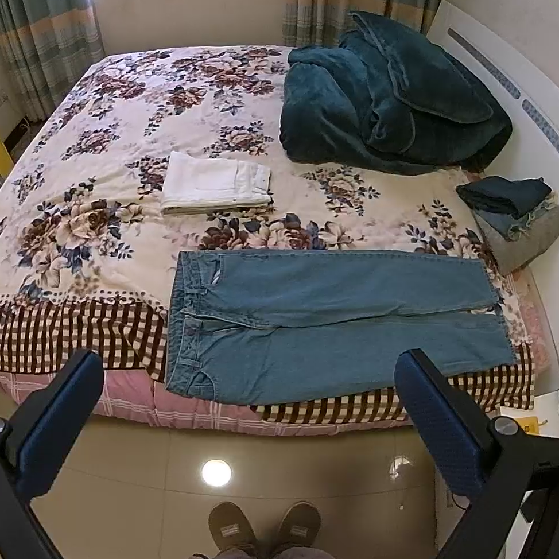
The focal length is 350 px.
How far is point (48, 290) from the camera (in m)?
0.826
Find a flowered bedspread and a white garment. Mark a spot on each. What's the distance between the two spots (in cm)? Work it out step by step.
Flowered bedspread: at (68, 260), depth ~ 88.6 cm
White garment: at (195, 186), depth ~ 101.1 cm
Gap across the image ~ 41.2 cm
Depth gap = 101.1 - 88.6 = 12.5 cm
Straight-line distance = sqrt(gap across the image**2 + depth gap**2) = sqrt(41.2**2 + 12.5**2) = 43.1 cm
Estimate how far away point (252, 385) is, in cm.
68.4
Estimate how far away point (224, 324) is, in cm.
76.9
